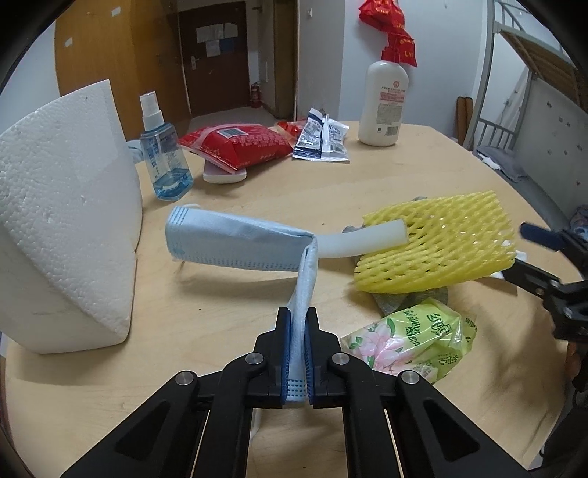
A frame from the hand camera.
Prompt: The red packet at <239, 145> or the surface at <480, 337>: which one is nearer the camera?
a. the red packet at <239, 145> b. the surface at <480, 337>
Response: b.

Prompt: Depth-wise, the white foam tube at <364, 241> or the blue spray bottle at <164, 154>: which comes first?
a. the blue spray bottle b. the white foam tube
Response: b.

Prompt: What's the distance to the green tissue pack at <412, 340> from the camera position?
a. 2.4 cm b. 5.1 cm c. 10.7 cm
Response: c.

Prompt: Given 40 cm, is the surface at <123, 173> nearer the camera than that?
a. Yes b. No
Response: a.

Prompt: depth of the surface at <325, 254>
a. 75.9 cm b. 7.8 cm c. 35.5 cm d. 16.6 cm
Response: d.

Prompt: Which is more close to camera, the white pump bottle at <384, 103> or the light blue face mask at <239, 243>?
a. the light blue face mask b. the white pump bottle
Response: a.

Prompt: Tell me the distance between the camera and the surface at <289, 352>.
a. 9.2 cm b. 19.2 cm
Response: a.

